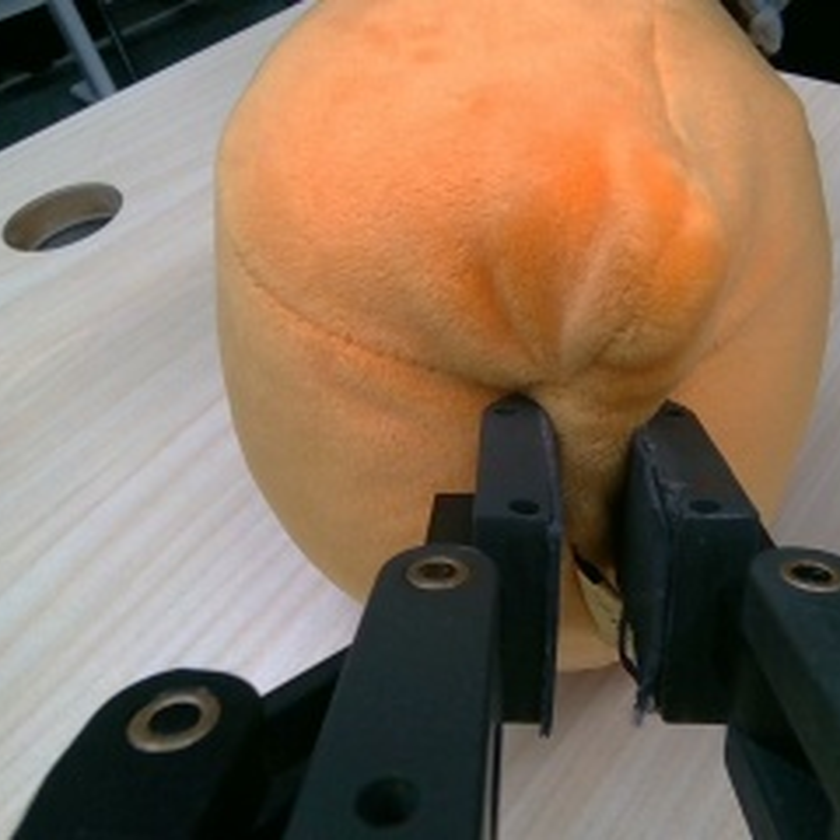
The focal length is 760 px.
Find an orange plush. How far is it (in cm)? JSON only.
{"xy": [519, 218], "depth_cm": 8.1}
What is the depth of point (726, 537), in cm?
7.5
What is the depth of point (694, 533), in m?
0.074
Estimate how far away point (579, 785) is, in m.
0.156
